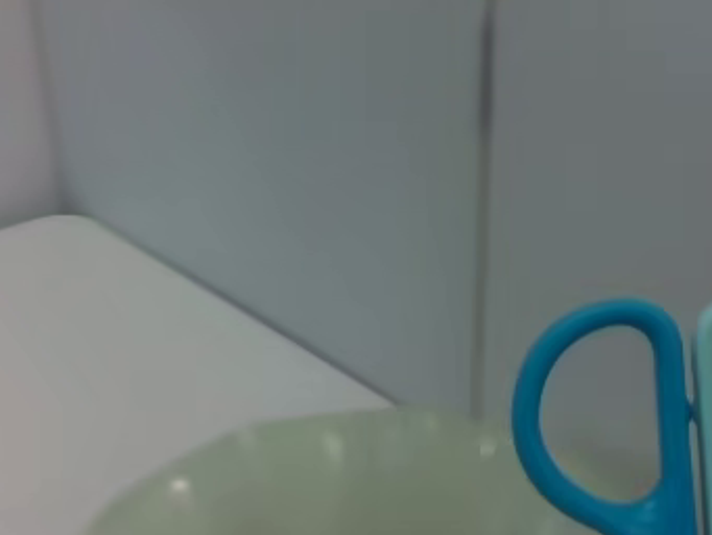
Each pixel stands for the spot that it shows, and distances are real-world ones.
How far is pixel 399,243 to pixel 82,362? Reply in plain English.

The distance from pixel 399,243 to pixel 82,362 is 20 cm.

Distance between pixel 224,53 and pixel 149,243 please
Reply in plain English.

From pixel 224,53 to pixel 149,243 it is 17 cm.

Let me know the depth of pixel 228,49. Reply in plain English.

The z-distance from the camera to pixel 228,49 is 64 cm.

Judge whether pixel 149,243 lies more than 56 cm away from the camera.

Yes

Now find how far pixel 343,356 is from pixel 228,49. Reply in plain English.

Measured point to point, pixel 228,49 and pixel 343,356 are 17 cm apart.

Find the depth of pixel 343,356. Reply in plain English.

Relative to the camera, pixel 343,356 sits at a depth of 64 cm.

